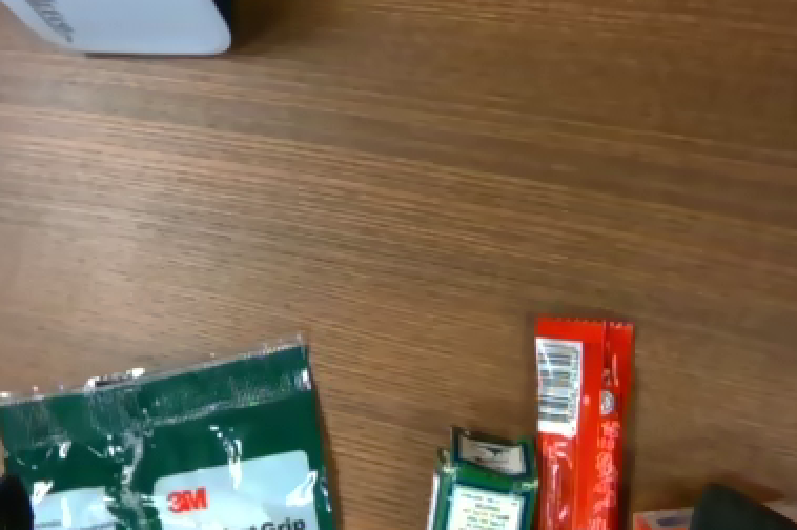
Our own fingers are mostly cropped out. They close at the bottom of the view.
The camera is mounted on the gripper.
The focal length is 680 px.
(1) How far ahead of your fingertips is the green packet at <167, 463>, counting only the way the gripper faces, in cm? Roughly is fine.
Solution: 14 cm
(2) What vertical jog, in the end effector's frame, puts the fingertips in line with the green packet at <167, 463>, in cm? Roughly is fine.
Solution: 11 cm down
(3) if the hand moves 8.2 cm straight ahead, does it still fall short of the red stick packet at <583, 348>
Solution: yes
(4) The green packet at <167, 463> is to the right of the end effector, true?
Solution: no
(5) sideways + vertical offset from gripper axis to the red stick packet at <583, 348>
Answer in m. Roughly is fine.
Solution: 0.08 m to the right; 0.05 m down
